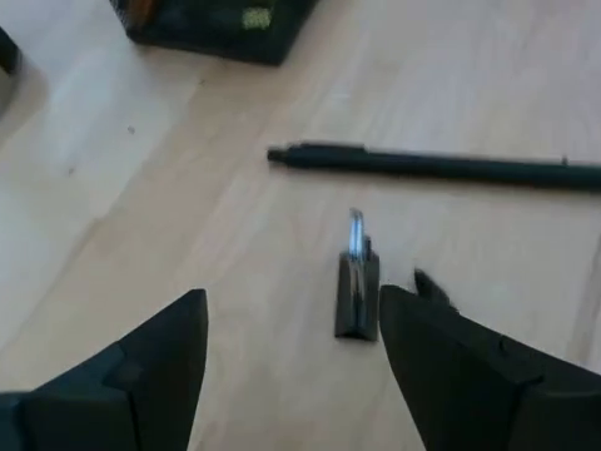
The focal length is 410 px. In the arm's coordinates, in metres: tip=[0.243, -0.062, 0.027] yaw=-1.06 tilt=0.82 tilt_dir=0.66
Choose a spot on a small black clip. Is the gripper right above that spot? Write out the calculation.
Small black clip: pixel (356, 287)
Where the gripper would land: (299, 334)
Error right in the picture ≈ 0.022 m
Error up in the picture ≈ 0.014 m
Picture right, in the arm's axes = (cos(yaw), sin(yaw)) = (cos(-1.06), sin(-1.06)) = (0.489, -0.872)
Picture up, in the arm's axes = (-sin(yaw), cos(yaw)) = (0.872, 0.489)
Move = error right · picture right + error up · picture up = 0.022 · (0.489, -0.872) + 0.014 · (0.872, 0.489) = (0.023, -0.012) m
New position = tip + move = (0.243, -0.062) + (0.023, -0.012) = (0.266, -0.074) m
Length of the move = √(0.023² + (-0.012)²) = 0.026 m
Lined up (within 0.02 m)? 0.026 ≥ 0.02, so no
